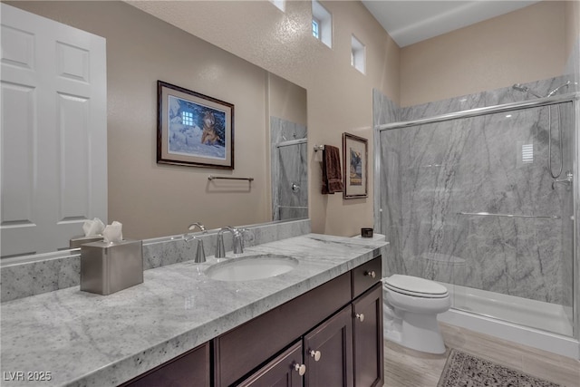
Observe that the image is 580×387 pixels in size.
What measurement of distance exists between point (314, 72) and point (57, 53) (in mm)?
1558

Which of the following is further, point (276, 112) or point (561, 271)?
point (561, 271)

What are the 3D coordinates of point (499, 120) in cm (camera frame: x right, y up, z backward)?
(209, 72, -275)

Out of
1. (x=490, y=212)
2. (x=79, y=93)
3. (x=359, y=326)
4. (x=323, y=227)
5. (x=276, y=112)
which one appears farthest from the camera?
(x=490, y=212)

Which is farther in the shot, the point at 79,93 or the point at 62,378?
the point at 79,93

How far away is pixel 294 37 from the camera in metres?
1.86

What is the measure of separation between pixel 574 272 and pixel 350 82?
2.29 meters

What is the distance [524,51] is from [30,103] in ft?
12.5

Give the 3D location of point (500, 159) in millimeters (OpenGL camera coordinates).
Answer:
(2105, 344, -2766)

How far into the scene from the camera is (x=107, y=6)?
997mm

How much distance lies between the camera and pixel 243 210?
1502mm

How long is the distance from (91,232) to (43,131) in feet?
1.10

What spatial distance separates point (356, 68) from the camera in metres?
2.71

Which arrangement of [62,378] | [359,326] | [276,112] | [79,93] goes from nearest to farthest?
[62,378] < [79,93] < [359,326] < [276,112]

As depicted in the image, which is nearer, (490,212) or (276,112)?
(276,112)

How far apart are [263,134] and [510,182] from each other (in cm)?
259

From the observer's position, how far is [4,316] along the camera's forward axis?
644mm

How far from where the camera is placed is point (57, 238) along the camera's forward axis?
34.3 inches

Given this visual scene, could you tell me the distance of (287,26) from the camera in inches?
71.0

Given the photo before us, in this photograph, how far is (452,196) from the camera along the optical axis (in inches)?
117

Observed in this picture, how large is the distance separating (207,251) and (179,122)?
0.58 meters

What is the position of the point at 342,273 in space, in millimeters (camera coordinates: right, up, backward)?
(217, -332, -1151)

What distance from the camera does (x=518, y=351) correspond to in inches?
80.8
